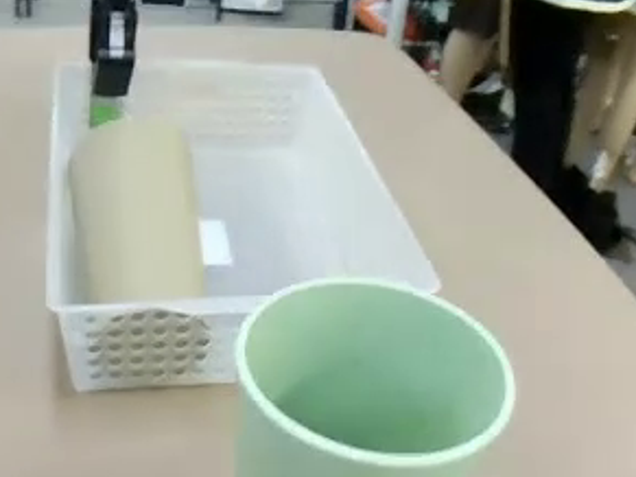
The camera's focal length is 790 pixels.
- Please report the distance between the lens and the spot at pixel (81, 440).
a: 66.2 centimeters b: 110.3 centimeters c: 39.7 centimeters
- c
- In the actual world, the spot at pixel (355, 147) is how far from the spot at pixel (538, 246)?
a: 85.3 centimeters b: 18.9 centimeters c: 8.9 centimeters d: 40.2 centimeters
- b
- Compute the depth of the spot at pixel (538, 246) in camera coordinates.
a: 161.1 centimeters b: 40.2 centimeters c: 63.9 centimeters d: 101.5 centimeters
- c
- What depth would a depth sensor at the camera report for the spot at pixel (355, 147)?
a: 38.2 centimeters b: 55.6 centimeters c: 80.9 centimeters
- b
